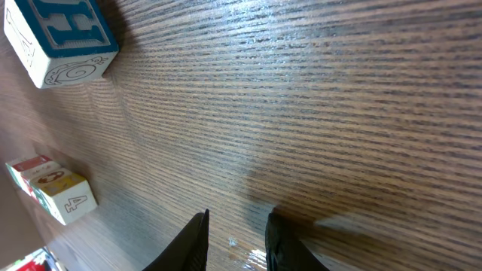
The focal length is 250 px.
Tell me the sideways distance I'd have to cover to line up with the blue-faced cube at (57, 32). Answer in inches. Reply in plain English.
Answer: The lateral move that lines the hand up with the blue-faced cube at (57, 32) is 3 inches left.
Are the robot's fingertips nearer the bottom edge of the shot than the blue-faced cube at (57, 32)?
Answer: Yes.
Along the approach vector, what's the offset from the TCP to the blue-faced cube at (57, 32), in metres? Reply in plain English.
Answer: Depth-wise, along the approach, the blue-faced cube at (57, 32) lies in front of the fingers by 0.03 metres.
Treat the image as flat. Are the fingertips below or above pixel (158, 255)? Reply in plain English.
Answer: In the image, the fingertips are above pixel (158, 255).
